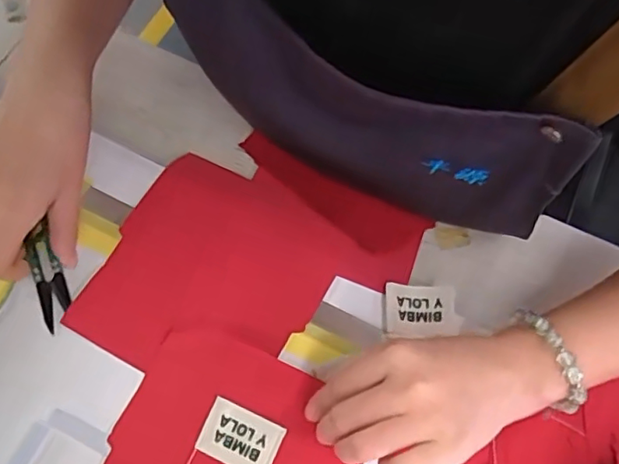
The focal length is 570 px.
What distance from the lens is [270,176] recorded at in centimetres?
45.7

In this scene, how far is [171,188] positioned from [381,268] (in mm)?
169

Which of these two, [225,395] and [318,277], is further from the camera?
[318,277]

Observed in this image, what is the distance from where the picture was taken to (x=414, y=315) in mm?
394

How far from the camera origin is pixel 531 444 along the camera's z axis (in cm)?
36.4

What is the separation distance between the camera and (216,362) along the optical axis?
1.235 ft

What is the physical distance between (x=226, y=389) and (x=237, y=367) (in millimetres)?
15

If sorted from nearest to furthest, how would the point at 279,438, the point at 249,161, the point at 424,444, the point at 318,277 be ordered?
the point at 424,444 → the point at 279,438 → the point at 318,277 → the point at 249,161

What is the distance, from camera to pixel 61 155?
363 mm

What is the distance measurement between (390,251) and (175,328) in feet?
0.537

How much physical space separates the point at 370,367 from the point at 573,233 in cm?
21.5

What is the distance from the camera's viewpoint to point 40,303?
392 mm

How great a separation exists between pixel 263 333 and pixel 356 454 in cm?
11.9

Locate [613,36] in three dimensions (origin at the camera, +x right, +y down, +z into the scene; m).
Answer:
(0.127, -0.081, 0.237)

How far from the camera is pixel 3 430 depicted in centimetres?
36.4

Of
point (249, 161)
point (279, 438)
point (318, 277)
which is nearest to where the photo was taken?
point (279, 438)

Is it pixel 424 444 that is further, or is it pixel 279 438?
pixel 279 438

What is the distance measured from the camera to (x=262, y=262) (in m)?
0.415

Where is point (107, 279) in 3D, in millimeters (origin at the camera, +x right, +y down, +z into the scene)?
(-142, 34, 400)

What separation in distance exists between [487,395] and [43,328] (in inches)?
11.42

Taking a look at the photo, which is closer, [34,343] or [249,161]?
[34,343]

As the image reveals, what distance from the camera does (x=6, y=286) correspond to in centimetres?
40.0

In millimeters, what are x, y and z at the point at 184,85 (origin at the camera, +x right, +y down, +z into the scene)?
(-105, -123, 480)
